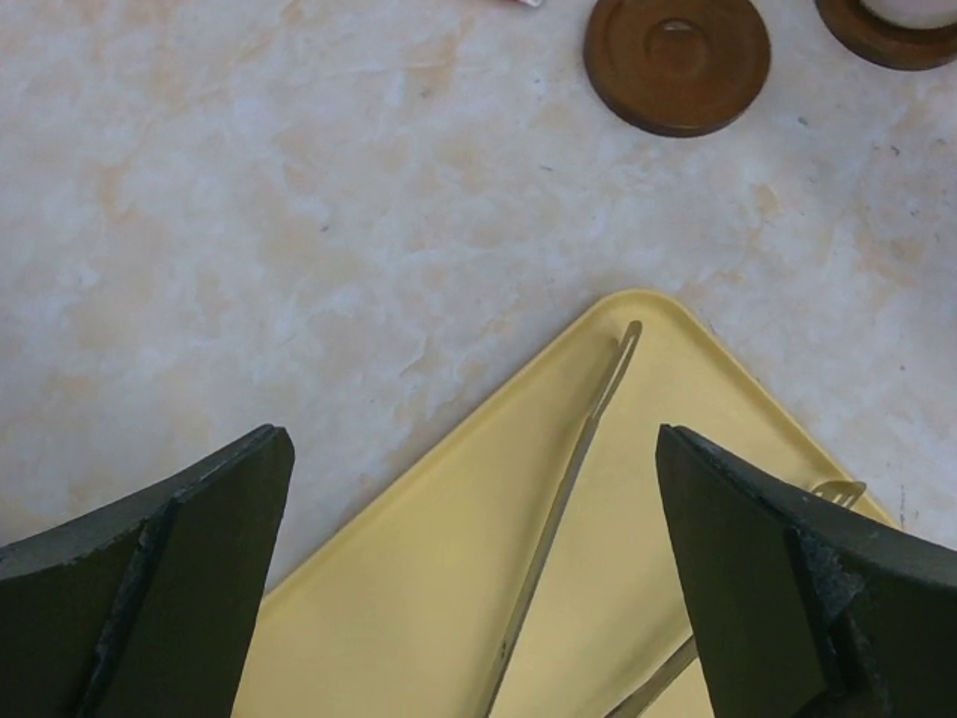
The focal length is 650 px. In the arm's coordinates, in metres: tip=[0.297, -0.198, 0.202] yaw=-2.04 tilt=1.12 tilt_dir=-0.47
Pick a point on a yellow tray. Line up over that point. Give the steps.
Yellow tray: at (383, 620)
Going straight down, the gripper lands at: (466, 486)
Error right in the image ≈ -0.039 m
Error up in the image ≈ -0.065 m
Image right, in the arm's axes = (cos(yaw), sin(yaw)) = (cos(-2.04), sin(-2.04)) = (-0.452, -0.892)
Image up, in the arm's axes = (-sin(yaw), cos(yaw)) = (0.892, -0.452)
Move = error right × image right + error up × image up = -0.039 × (-0.452, -0.892) + (-0.065) × (0.892, -0.452) = (-0.040, 0.064) m
Target = tip + move = (0.297, -0.198) + (-0.040, 0.064) = (0.257, -0.134) m
Distance to move = √((-0.040)² + 0.064²) = 0.075 m
Lined up to begin with (within 0.02 m)? 0.075 ≥ 0.02, so no
